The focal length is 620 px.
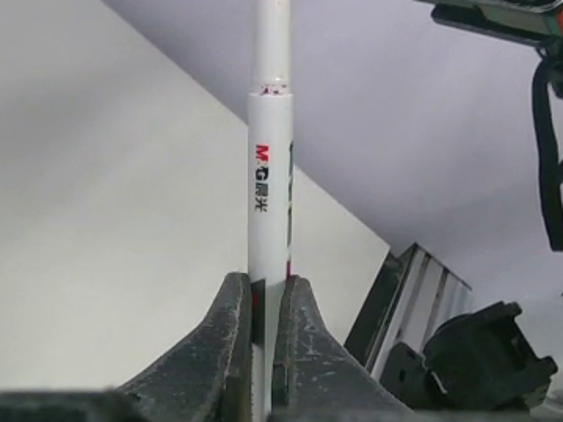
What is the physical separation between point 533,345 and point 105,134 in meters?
0.410

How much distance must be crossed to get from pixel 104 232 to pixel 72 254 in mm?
38

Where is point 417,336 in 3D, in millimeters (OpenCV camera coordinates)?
(142, 131, 633)

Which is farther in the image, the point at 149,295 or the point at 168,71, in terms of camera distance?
the point at 168,71

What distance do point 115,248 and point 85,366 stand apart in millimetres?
111

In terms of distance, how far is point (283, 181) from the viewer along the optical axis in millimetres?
140

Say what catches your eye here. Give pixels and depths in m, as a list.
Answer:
- white pen (268, 123): 0.137 m

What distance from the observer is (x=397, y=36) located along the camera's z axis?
666 millimetres

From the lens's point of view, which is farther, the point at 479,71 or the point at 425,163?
the point at 425,163

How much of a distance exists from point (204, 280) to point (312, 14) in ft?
1.121

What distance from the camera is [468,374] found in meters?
0.434

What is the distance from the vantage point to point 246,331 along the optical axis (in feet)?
0.419

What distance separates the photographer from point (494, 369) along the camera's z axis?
1.409ft

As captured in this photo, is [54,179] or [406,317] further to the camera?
[406,317]

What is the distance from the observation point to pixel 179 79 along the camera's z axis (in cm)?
72.2

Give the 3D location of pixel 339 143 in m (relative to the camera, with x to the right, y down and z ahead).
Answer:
(0.070, -0.081, 0.739)

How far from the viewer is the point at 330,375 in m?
0.093

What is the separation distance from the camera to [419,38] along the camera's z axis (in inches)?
25.94
